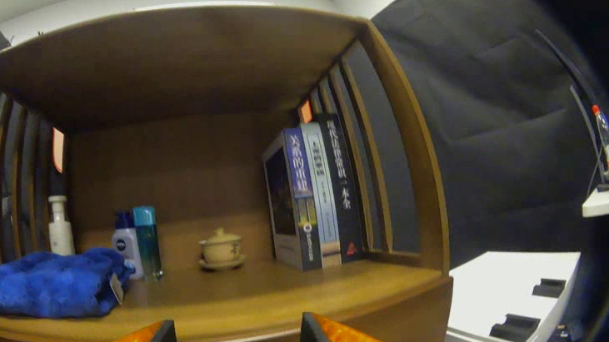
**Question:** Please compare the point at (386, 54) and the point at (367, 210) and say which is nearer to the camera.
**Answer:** The point at (386, 54).

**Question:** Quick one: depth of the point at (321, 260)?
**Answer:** 418 millimetres.

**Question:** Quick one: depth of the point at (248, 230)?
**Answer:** 589 millimetres.

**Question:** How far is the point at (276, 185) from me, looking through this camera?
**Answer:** 517 millimetres.

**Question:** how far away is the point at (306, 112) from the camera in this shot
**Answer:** 673 millimetres.

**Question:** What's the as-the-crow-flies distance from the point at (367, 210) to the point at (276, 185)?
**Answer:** 181 millimetres.

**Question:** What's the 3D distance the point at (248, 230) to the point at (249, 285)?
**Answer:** 262 millimetres.

